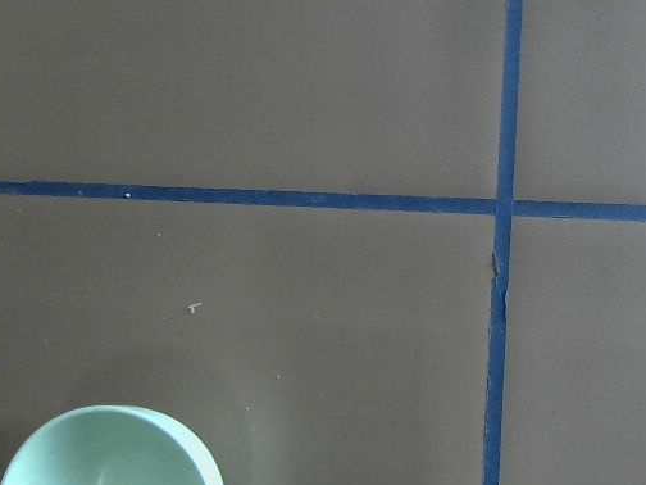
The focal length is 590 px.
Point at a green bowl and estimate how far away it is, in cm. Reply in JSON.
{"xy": [109, 474], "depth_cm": 38.7}
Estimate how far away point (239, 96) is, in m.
0.402
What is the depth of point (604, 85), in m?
0.376
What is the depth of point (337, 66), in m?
0.396
